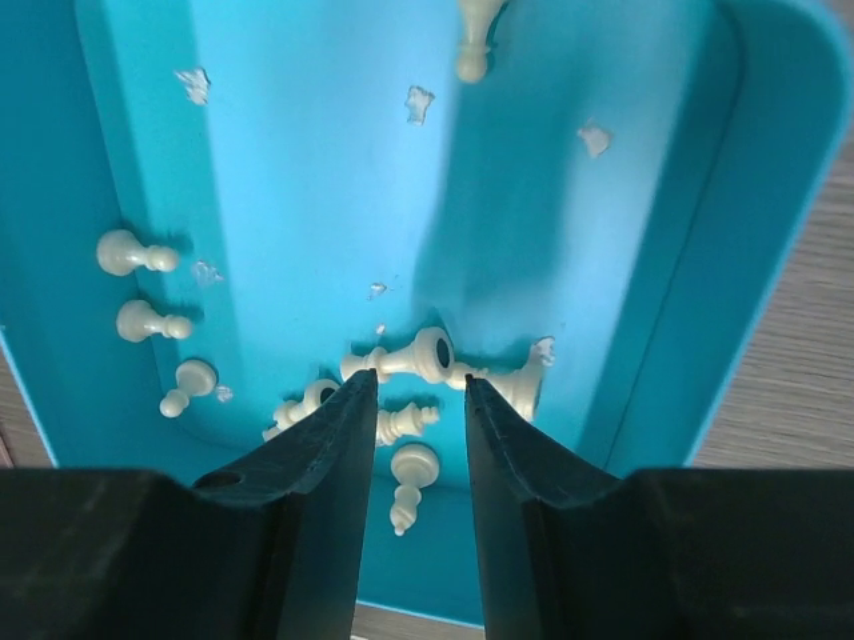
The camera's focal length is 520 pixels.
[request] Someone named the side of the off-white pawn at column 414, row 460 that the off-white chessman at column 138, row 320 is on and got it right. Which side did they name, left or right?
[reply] left
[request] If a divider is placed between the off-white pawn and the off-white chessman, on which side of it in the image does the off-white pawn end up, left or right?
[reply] right
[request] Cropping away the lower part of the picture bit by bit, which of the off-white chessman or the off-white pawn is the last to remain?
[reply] the off-white chessman
